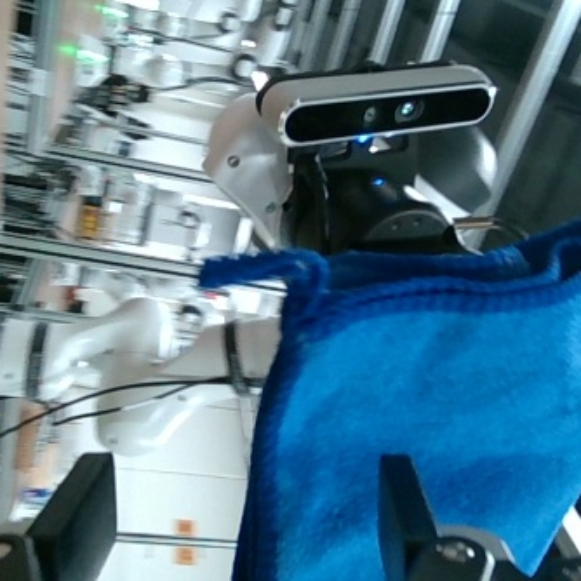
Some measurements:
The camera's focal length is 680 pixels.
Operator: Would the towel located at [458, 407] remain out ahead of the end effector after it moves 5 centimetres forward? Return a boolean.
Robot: false
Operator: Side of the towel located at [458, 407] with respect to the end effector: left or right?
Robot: right
